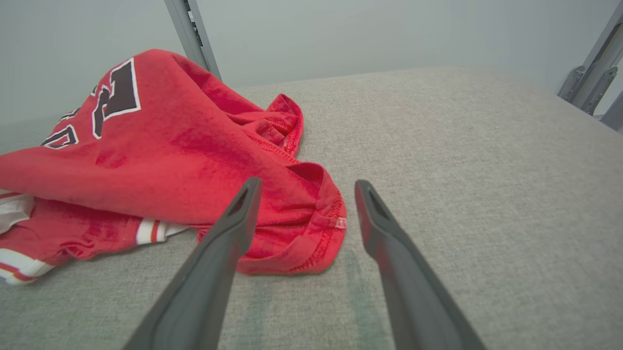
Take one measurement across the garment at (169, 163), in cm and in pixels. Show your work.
Actual span ≈ 12.4 cm
Opposite edges: (166, 51), (172, 233)
Apparent span = sqrt((172 - 166)^2 + (233 - 51)^2) = 182 px
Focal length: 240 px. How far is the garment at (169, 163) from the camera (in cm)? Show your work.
Depth = focal length * actual span / apparent span = 240 * 12.4 / 182 = 16.4 cm
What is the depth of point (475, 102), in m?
0.25
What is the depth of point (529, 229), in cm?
14.1
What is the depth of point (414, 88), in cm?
28.8
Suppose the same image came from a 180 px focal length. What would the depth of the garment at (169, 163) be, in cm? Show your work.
Depth = focal length * actual span / apparent span = 180 * 12.4 / 182 = 12.3 cm
